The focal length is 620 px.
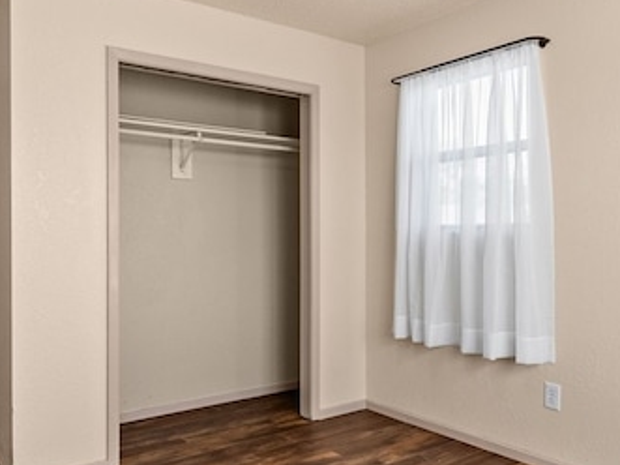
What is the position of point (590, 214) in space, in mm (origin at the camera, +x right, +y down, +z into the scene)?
(1318, -81, 2891)

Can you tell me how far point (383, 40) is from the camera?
4076 mm

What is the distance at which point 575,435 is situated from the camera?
293 cm

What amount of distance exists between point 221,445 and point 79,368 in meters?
0.93

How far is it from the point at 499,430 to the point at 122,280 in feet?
8.10

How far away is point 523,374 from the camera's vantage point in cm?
318

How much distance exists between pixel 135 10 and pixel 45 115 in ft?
2.46

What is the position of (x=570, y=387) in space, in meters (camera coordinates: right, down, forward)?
(1.26, 0.75, 2.95)

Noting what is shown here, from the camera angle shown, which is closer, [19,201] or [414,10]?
[19,201]

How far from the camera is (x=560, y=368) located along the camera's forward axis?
9.84ft

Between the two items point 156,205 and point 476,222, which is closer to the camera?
point 476,222

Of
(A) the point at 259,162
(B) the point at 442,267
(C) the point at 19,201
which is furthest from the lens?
(A) the point at 259,162

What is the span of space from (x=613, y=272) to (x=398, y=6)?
6.04 feet

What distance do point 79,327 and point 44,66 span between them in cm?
126

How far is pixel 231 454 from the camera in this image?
10.9 ft

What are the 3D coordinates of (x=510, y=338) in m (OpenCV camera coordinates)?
(1.04, 0.55, 3.18)

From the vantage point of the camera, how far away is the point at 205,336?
4353 millimetres

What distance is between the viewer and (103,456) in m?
3.11

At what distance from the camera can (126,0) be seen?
325 centimetres

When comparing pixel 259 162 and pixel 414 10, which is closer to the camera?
pixel 414 10

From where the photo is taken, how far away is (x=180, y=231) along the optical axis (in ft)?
14.0

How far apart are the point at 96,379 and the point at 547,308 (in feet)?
7.51

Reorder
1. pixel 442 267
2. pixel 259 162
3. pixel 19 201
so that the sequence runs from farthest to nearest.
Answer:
pixel 259 162
pixel 442 267
pixel 19 201
